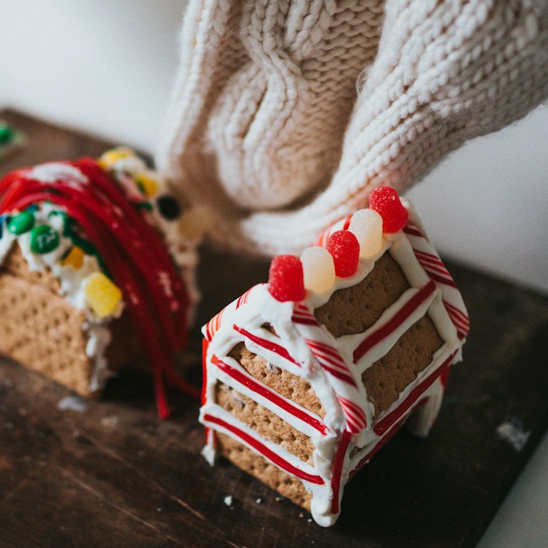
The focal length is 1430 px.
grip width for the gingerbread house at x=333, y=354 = 0.078 m
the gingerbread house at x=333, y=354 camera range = 0.471 m
